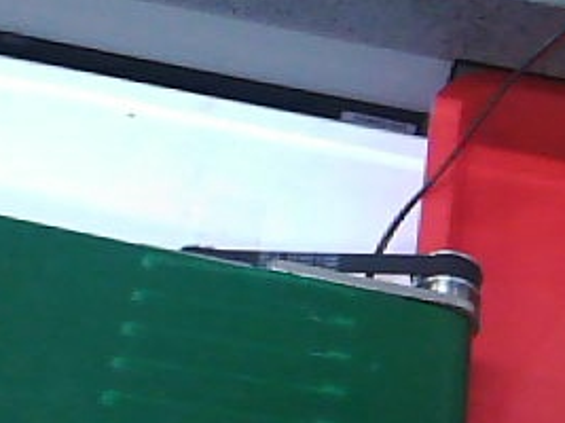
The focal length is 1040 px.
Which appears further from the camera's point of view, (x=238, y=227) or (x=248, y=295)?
(x=238, y=227)

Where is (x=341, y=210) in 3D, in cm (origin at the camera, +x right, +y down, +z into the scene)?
(2.8, 0.0, 50.9)

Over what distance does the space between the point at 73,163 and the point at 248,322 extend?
175mm

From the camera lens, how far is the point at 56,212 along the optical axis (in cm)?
48.3

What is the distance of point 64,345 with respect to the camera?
0.352 m

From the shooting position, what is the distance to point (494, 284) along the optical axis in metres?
0.487

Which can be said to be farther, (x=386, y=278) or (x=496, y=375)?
(x=496, y=375)

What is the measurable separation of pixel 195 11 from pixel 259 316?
0.635 feet

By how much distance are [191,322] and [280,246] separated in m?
0.128

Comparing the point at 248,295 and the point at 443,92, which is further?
the point at 443,92

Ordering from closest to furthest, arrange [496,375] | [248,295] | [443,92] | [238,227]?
[248,295]
[496,375]
[238,227]
[443,92]

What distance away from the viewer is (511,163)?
542 mm

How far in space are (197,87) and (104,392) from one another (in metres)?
0.247

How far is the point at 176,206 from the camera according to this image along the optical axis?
49.5cm

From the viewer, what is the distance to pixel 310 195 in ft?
1.681

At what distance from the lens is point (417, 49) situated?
0.506 metres

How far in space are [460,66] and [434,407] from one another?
0.693 ft

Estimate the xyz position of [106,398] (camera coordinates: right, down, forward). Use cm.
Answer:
(-5.9, 6.3, 34.1)

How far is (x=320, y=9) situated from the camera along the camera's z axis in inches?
19.56

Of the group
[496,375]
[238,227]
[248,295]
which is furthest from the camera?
[238,227]

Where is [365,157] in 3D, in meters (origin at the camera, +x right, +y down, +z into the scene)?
(0.041, -0.027, 0.534)

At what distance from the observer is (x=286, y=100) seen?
555mm

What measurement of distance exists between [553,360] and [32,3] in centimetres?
30.6
